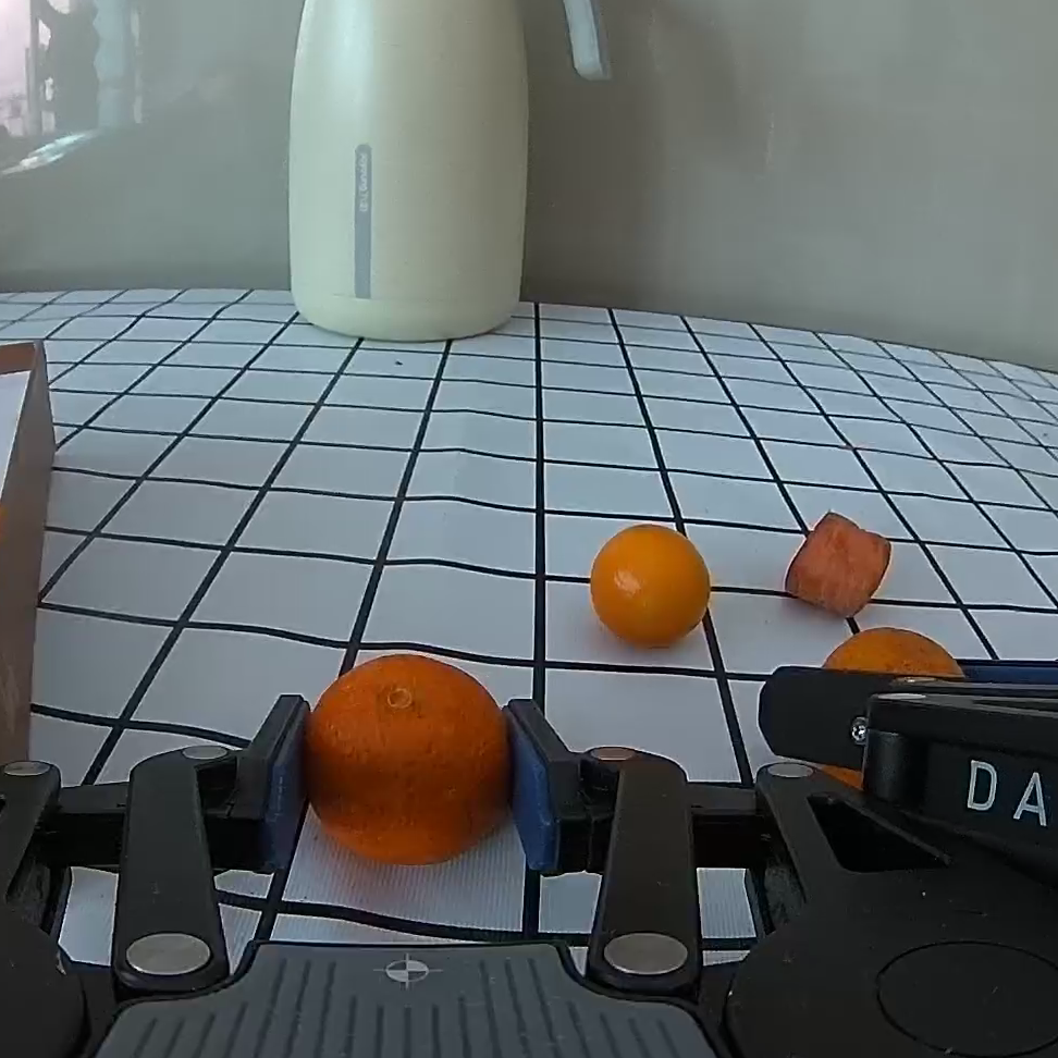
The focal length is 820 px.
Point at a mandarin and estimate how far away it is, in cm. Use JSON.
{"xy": [405, 739], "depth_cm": 12.4}
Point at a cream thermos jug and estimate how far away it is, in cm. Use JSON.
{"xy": [408, 132], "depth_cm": 37.1}
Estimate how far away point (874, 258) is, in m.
0.483
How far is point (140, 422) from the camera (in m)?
0.329
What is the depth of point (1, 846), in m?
0.073
